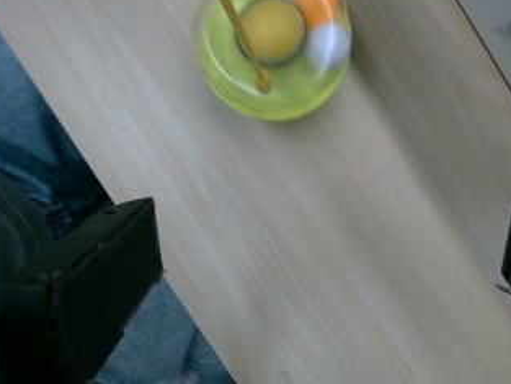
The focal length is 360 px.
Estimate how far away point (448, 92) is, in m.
0.237
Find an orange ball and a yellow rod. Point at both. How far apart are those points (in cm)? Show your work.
Orange ball: at (314, 8), depth ≈ 17.9 cm
Yellow rod: at (263, 84), depth ≈ 18.2 cm
Offset in the image plane ≈ 4.5 cm
Depth offset = 18.2 - 17.9 = 0.3 cm
Total distance = √(offset in the image plane² + depth offset²) = √(4.5² + 0.3²) = 4.5 cm
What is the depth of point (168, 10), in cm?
24.2
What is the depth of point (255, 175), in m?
0.244
